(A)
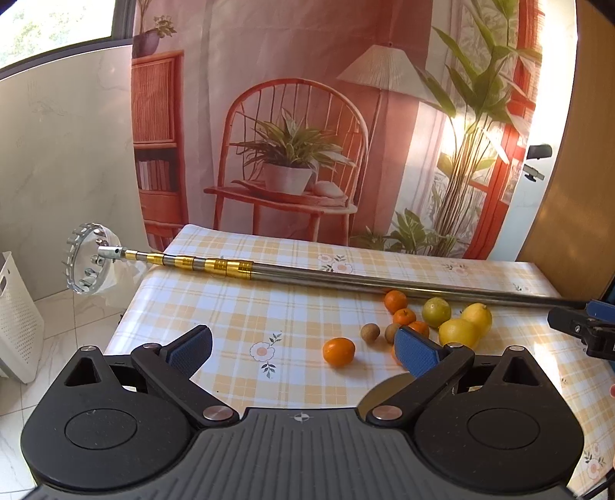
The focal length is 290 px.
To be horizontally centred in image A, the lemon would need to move left.
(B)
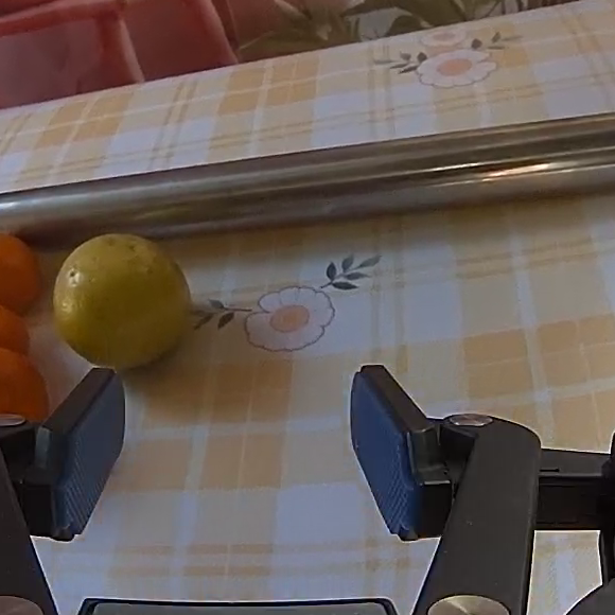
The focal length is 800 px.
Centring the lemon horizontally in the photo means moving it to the right.
